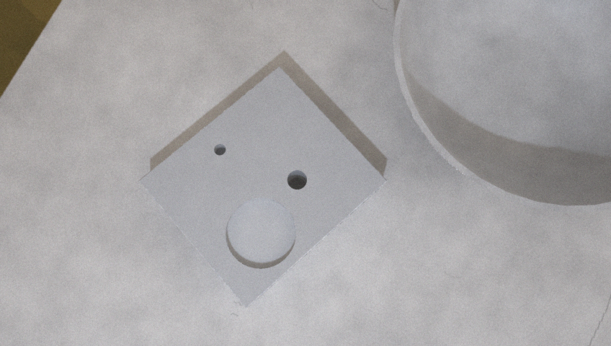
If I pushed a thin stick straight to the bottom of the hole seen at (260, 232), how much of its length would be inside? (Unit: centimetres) approximately 0.4 cm
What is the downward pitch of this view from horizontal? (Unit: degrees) approximately 78 deg
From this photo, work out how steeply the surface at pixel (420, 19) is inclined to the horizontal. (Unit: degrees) approximately 55 deg
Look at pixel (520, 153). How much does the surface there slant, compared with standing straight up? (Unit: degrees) approximately 81 deg
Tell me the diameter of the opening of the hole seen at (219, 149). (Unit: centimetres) approximately 0.6 cm
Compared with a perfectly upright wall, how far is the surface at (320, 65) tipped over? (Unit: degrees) approximately 90 deg
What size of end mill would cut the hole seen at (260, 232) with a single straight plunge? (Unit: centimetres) approximately 3.4 cm
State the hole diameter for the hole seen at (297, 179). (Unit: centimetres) approximately 1.0 cm
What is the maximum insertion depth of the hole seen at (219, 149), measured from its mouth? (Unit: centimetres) approximately 0.7 cm
